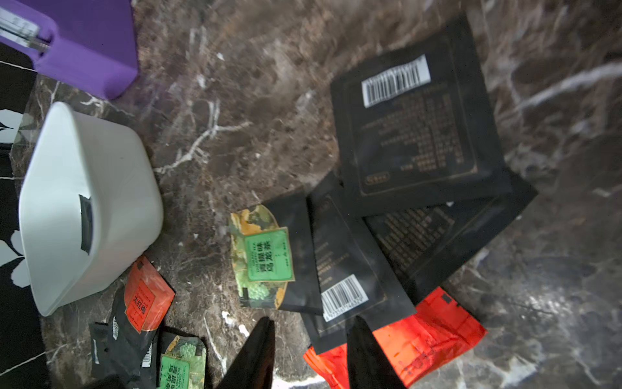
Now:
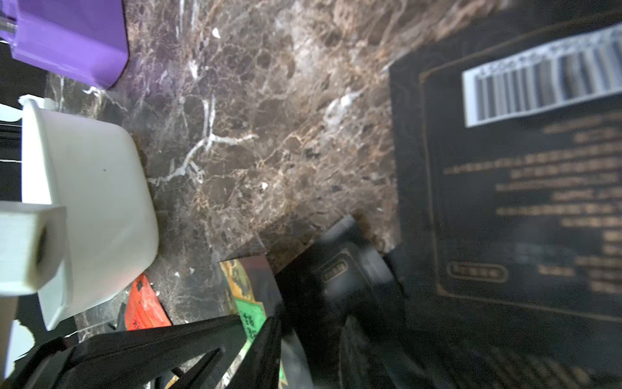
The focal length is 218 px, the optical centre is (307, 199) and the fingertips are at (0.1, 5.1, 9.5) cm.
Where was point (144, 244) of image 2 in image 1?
[153, 219]
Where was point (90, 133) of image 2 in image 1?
[109, 130]
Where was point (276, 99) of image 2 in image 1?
[265, 97]
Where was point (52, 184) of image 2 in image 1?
[86, 164]
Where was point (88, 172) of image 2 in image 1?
[111, 158]
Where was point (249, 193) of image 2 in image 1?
[246, 163]
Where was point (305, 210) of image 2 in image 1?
[286, 166]
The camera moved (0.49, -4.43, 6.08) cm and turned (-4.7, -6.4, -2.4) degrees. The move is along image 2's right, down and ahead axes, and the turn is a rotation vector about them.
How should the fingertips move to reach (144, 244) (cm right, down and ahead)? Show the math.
Same point in image 1: (153, 219)
Lens distortion: small
Without the rotation = (153, 219) rotated by (4.7, 6.4, 2.4) degrees = (187, 195)
Shift in y = 195 - 244 = -49 px
Pixels from centre = 195 - 199 = -4 px
Depth = (focal length · move down - pixels from centre · move ahead) / shift = (218 · (-4.43) - (-4) · 6.08) / (-49) = (-965.74 - (-24.32)) / (-49) = -941.42 / (-49) = 19.2 cm
Right of the camera ≈ -14.3 cm
Down from the camera ≈ 3.7 cm
From the fingertips = (right, down, depth) - fingertips = (-14.3, 3.7, 19.2) - (0.1, 5.1, 9.5) = (-14.4, -1.4, 9.7) cm
Between the fingers? no
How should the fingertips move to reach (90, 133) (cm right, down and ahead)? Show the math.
Same point in image 1: (109, 130)
Lens distortion: small
Without the rotation = (109, 130) rotated by (4.7, 6.4, 2.4) degrees = (148, 109)
Shift in x = 148 - 90 = 58 px
Pixels from centre = 148 - 307 = -159 px
Depth = (focal length · move right - pixels from centre · move ahead) / shift = (218 · 0.49 - (-159) · 6.08) / 58 = (106.82 - (-966.72)) / 58 = 1073.54 / 58 = 18.5 cm
Right of the camera ≈ -18.5 cm
Down from the camera ≈ -5.2 cm
From the fingertips = (right, down, depth) - fingertips = (-18.5, -5.2, 18.5) - (0.1, 5.1, 9.5) = (-18.6, -10.3, 9.0) cm
Between the fingers? no
